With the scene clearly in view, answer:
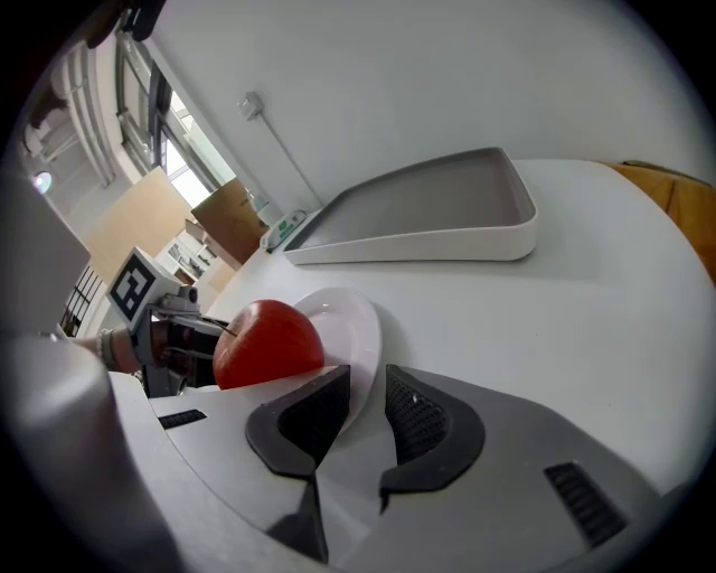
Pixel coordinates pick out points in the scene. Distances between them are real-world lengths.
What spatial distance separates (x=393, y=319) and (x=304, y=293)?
0.146 meters

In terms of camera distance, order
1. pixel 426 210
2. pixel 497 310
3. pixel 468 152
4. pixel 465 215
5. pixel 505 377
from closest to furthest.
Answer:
pixel 505 377 → pixel 497 310 → pixel 465 215 → pixel 426 210 → pixel 468 152

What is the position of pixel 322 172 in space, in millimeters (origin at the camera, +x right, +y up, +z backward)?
(-159, 434, -570)

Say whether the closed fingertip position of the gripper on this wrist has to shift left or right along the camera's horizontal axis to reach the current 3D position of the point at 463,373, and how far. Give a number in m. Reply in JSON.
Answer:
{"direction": "right", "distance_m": 0.068}

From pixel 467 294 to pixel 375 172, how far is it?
0.545m

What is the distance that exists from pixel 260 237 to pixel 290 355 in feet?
3.488

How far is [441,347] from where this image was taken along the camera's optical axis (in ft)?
0.344

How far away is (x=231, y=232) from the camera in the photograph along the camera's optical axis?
2.568ft

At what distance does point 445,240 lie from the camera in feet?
0.434

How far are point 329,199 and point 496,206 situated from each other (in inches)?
26.10

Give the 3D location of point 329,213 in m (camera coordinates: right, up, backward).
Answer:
(-0.085, 0.179, -0.394)

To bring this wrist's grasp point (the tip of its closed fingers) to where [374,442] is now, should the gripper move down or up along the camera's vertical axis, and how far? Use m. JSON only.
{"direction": "down", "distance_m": 0.045}

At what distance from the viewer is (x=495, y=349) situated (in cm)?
8.5

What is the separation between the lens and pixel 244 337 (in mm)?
101

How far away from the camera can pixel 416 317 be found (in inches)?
5.14

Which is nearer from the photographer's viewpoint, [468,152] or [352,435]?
[352,435]

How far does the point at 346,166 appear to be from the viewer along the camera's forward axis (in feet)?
1.705

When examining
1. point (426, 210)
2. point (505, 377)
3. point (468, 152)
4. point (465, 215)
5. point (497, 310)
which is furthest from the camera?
point (468, 152)

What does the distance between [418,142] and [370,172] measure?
186mm

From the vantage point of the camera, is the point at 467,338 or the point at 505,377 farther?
the point at 467,338

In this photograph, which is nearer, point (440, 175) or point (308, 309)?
point (308, 309)

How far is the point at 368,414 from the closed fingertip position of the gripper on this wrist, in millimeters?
45

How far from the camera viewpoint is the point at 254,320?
10.6 cm

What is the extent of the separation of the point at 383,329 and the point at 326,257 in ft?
0.501

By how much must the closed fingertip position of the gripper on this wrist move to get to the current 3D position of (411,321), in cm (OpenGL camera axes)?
(4.5, 2.4, -2.4)

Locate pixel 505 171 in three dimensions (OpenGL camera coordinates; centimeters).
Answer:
(19.3, 15.6, -16.4)

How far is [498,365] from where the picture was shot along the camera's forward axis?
79mm
